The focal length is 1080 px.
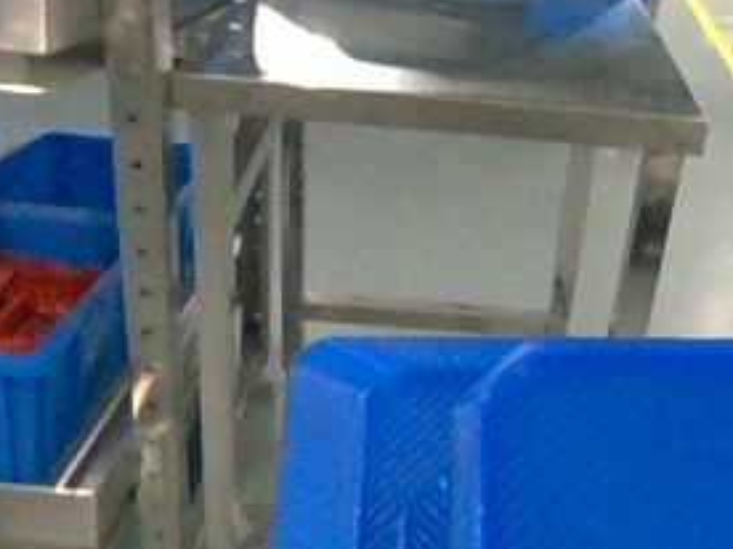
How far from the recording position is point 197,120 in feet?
3.653

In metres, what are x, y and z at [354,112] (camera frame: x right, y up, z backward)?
(-0.010, 0.163, -1.091)

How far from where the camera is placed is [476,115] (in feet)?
3.519

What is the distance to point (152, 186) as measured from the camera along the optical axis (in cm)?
111.2

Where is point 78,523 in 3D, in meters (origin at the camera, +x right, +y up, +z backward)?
(-0.305, -0.267, -1.171)

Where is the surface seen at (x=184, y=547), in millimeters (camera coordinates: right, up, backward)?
(-226, -345, -1366)

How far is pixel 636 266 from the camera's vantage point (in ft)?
3.744

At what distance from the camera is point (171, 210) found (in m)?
1.156

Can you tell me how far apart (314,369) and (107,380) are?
1.293 metres

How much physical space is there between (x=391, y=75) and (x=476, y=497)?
1.084m

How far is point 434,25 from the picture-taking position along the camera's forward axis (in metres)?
1.316

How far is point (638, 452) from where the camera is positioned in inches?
2.75

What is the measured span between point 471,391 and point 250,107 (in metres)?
1.044

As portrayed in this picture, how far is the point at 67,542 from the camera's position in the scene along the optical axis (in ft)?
3.876

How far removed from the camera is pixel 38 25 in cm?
90.8

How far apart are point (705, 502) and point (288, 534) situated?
2.8 centimetres
